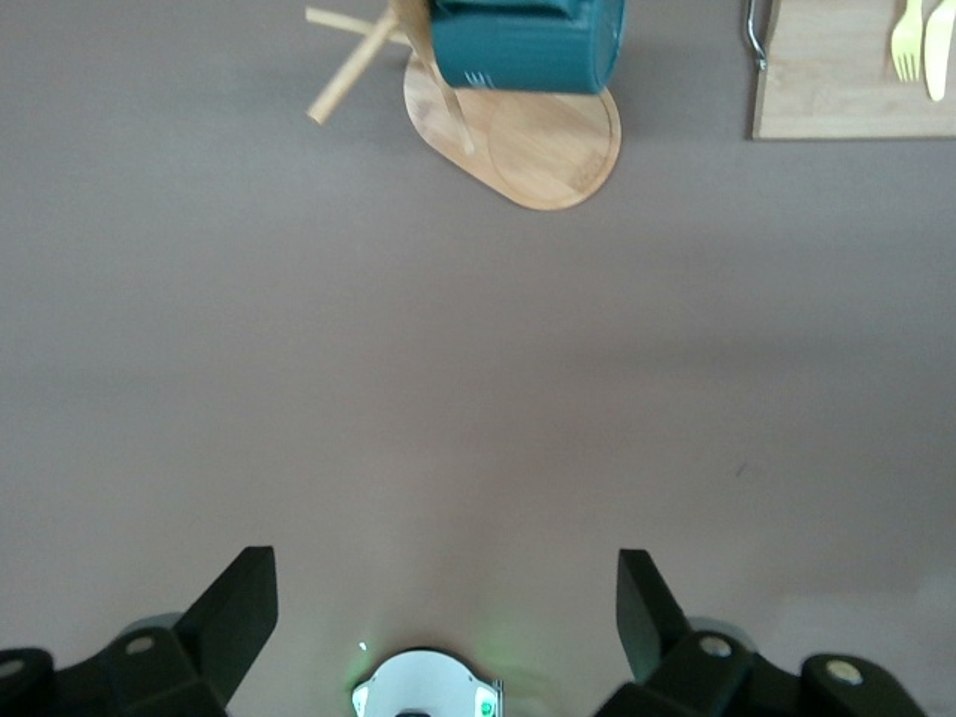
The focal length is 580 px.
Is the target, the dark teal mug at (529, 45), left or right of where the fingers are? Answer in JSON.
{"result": "right"}
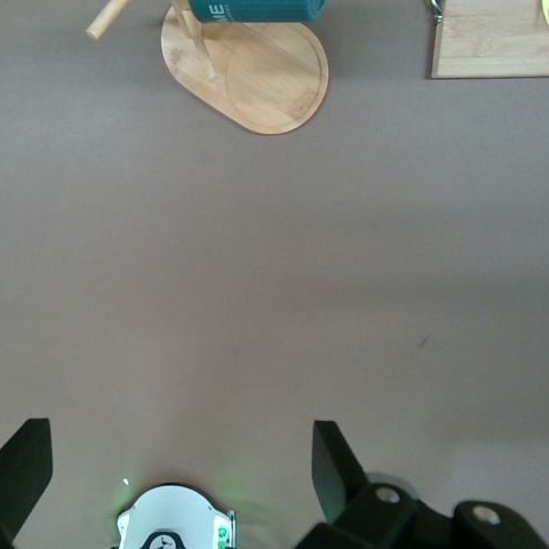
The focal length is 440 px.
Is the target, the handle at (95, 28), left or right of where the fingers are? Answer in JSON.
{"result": "left"}
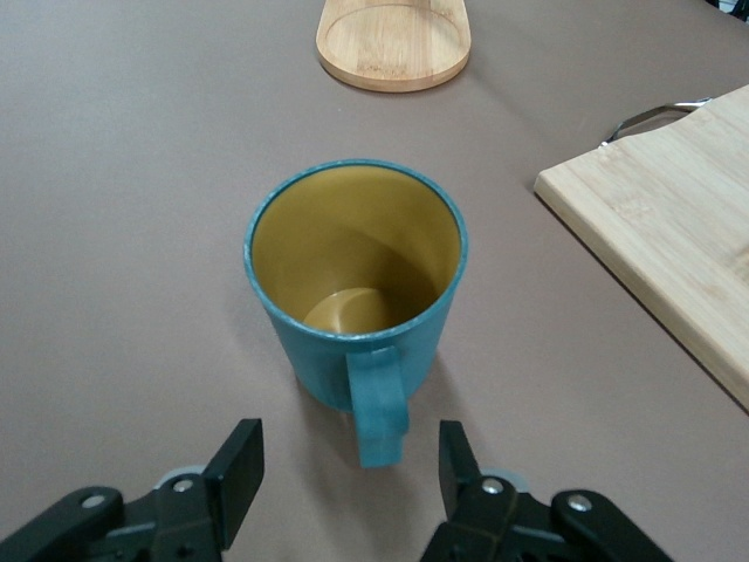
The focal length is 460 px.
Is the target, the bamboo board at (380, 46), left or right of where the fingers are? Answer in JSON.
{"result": "right"}
